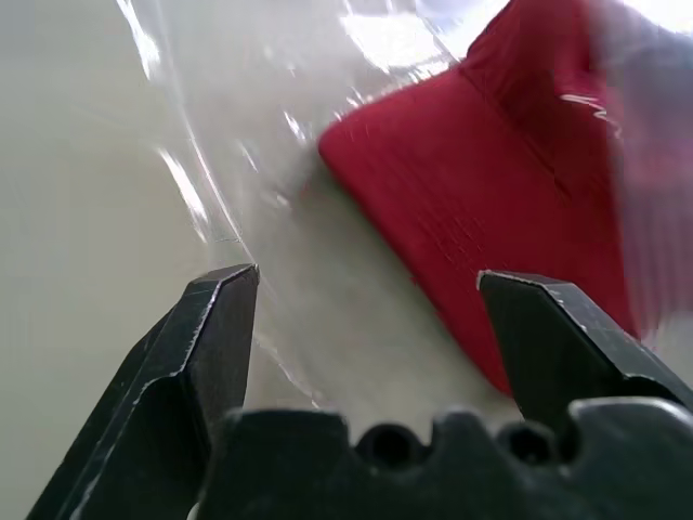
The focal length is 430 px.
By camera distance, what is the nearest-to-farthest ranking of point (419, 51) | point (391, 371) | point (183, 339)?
1. point (183, 339)
2. point (391, 371)
3. point (419, 51)

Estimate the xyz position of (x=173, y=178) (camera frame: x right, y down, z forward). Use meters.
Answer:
(-0.057, -0.028, 0.144)

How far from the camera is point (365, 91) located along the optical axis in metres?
0.196

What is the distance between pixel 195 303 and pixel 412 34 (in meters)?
0.218

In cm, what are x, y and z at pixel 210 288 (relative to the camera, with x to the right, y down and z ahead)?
(-2.3, 0.5, 7.7)

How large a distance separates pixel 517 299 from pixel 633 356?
2.4 cm

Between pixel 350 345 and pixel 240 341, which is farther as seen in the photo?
pixel 350 345

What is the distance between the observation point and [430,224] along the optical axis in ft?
0.518

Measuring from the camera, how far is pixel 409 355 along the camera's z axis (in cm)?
13.8

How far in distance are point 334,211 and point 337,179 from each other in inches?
0.69

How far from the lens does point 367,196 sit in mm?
162

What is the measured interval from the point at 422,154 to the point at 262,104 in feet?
0.224

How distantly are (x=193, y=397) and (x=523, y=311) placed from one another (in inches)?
2.36

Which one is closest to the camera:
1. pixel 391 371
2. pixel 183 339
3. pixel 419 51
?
pixel 183 339

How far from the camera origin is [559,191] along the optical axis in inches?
6.60

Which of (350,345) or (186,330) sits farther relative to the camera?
(350,345)

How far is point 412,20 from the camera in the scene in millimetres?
242

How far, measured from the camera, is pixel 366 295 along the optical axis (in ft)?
0.473

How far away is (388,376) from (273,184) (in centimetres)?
7.8

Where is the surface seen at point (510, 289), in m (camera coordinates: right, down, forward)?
(0.034, 0.006, 0.086)

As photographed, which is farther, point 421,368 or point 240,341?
point 421,368

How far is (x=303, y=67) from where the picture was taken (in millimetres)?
194

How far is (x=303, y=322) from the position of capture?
134mm
